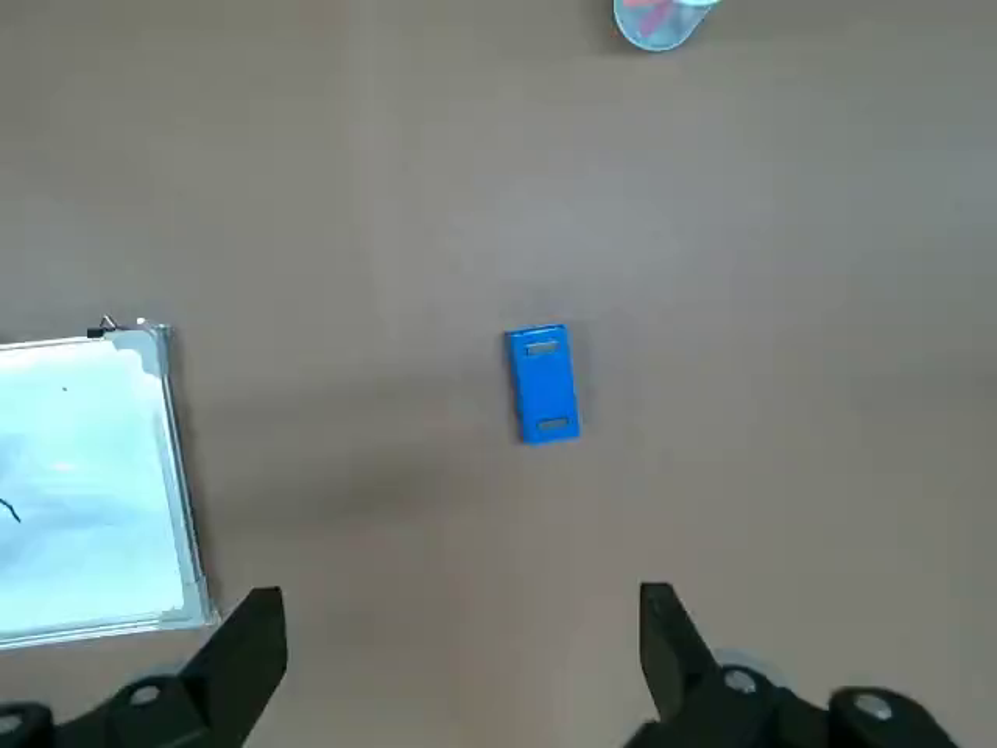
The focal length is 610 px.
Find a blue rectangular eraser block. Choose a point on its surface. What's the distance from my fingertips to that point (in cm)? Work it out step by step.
Where the fingertips would meet: pixel (467, 588), depth ≈ 15.6 cm
Blue rectangular eraser block: pixel (538, 349), depth ≈ 55.7 cm
Forward = object depth - fingertip depth = 55.7 - 15.6 = 40.1 cm
Right of the fingertips ≈ 4.3 cm
Down from the fingertips ≈ -7.9 cm
Distance = √(forward² + right² + down²) = √(40.1² + 4.3² + (-7.9)²) = 41.1 cm
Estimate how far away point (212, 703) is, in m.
0.108
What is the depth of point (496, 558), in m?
0.611
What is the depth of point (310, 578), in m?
0.604
